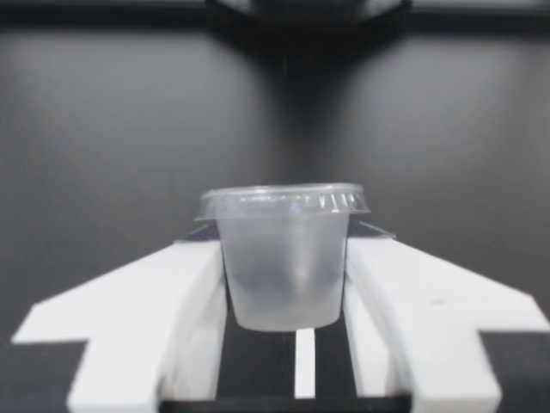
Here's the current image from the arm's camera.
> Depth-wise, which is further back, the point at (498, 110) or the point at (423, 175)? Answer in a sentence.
The farther one is the point at (498, 110).
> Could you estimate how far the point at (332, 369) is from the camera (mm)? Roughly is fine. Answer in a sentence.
It's about 255 millimeters away.
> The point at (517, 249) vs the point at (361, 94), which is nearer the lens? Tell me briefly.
The point at (517, 249), by the look of it.
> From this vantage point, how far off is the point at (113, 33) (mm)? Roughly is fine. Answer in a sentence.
That's 507 millimeters.
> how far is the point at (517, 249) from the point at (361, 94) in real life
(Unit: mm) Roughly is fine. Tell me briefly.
About 184 millimeters, straight-line.
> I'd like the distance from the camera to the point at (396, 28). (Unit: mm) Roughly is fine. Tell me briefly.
Around 521 millimeters.
